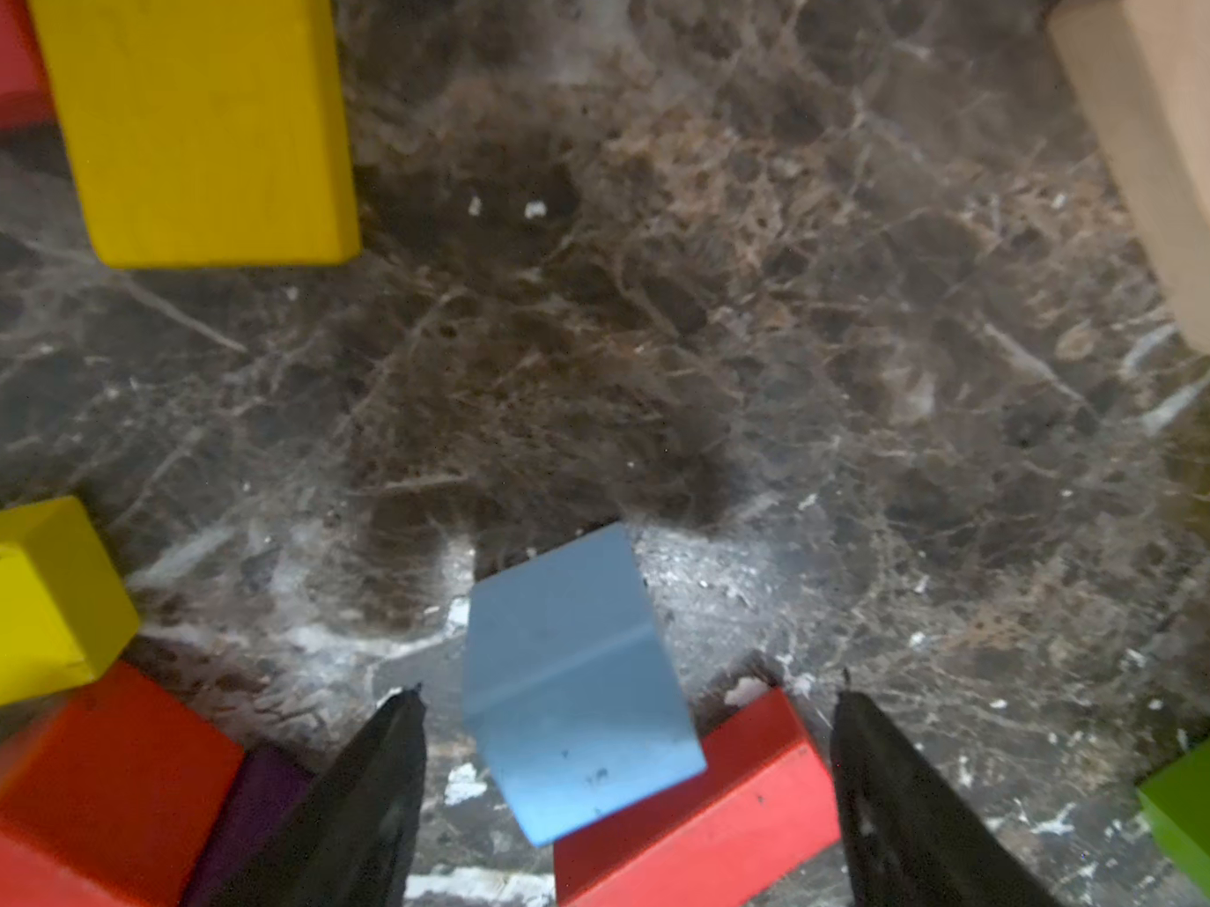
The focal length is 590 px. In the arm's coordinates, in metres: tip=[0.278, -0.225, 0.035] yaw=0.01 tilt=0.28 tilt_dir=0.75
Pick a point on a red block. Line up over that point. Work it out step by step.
Red block: pixel (675, 861)
Spot straight below the gripper: (626, 726)
Error right in the picture ≈ 0.013 m
Error up in the picture ≈ -0.044 m
Picture right, in the arm's axes = (cos(yaw), sin(yaw)) = (cos(0.01), sin(0.01)) = (1.000, 0.010)
Picture up, in the arm's axes = (-sin(yaw), cos(yaw)) = (-0.010, 1.000)
Move = error right × picture right + error up × picture up = 0.013 × (1.000, 0.010) + (-0.044) × (-0.010, 1.000) = (0.013, -0.044) m
New position = tip + move = (0.278, -0.225) + (0.013, -0.044) = (0.291, -0.269) m
Distance to move = √(0.013² + (-0.044)²) = 0.046 m
Already lined up (within 0.02 m)? 0.046 ≥ 0.02, so no
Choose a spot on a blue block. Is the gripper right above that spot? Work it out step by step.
Blue block: pixel (581, 726)
Spot straight below the gripper: (626, 726)
Error right in the picture ≈ -0.008 m
Error up in the picture ≈ 0.007 m
Picture right, in the arm's axes = (cos(yaw), sin(yaw)) = (cos(0.01), sin(0.01)) = (1.000, 0.010)
Picture up, in the arm's axes = (-sin(yaw), cos(yaw)) = (-0.010, 1.000)
Move = error right × picture right + error up × picture up = -0.008 × (1.000, 0.010) + 0.007 × (-0.010, 1.000) = (-0.008, 0.007) m
New position = tip + move = (0.278, -0.225) + (-0.008, 0.007) = (0.270, -0.218) m
Distance to move = √((-0.008)² + 0.007²) = 0.011 m
Lined up (within 0.02 m)? 0.011 < 0.02, so yes
